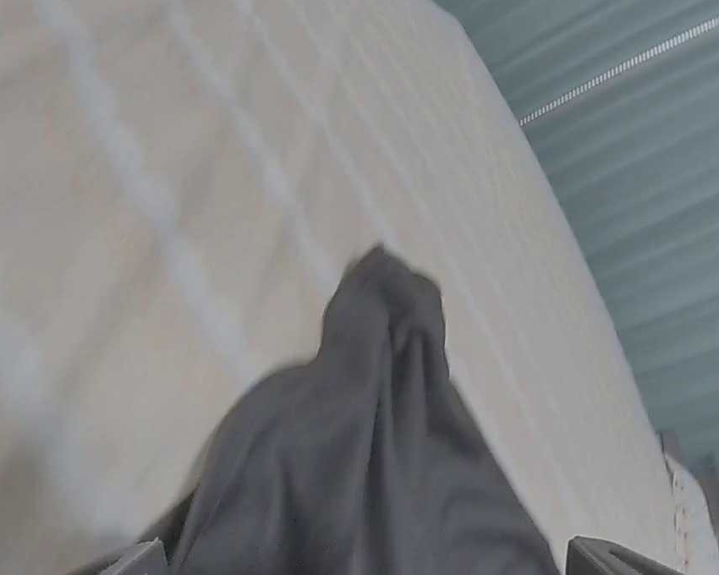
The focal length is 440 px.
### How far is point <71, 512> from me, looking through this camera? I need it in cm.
Its depth is about 10.2 centimeters.

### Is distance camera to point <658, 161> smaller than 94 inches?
yes

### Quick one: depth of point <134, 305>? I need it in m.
That's 0.147 meters.

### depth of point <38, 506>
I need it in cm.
Looks like 9.7 centimeters.

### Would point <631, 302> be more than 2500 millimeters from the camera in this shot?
no

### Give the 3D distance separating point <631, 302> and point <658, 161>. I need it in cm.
I'd say 47.7 centimeters.

